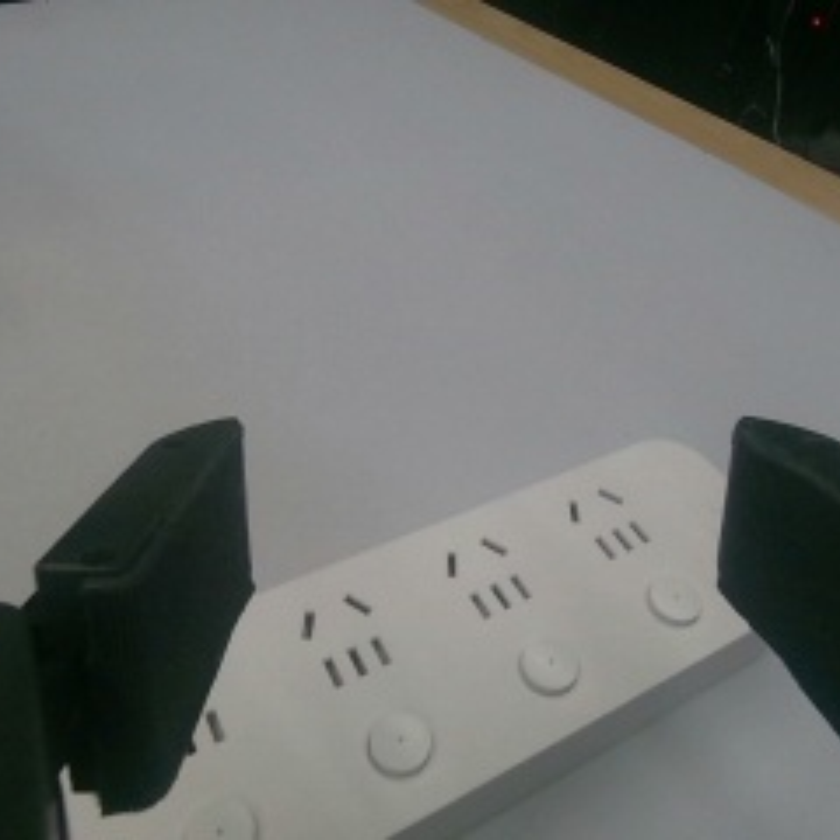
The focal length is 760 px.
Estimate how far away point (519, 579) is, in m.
0.20
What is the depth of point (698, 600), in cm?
20.3
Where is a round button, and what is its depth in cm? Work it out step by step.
Position in the image: (397, 743)
Edge pixels: (369, 745), (432, 745)
Apparent size = 432 - 369 = 63 px
True size ≈ 1.4 cm
Depth = focal length × true size / apparent size = 760 × 1.4 / 63 = 16.9 cm
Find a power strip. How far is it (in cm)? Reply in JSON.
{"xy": [463, 656], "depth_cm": 18.8}
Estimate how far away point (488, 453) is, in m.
0.28
